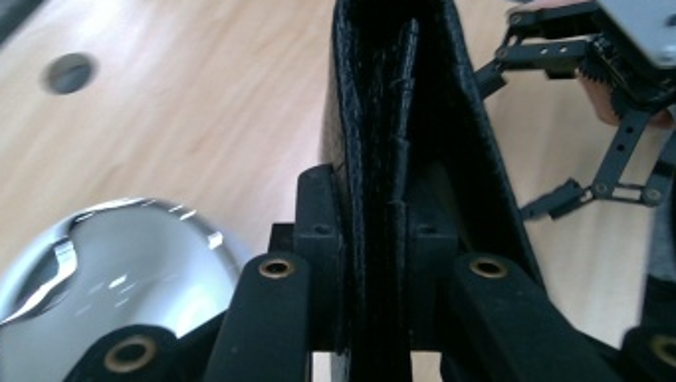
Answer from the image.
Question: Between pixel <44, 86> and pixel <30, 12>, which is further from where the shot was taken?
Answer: Pixel <30, 12>.

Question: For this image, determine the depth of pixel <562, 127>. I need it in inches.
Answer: Approx. 14.7 in.

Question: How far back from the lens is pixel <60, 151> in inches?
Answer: Approx. 14.0 in.

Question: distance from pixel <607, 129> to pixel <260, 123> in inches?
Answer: Approx. 11.6 in.

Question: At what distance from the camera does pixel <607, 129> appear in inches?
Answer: Approx. 14.7 in.

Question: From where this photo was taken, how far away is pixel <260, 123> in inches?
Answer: Approx. 14.6 in.

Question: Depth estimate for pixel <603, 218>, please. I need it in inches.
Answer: Approx. 13.4 in.

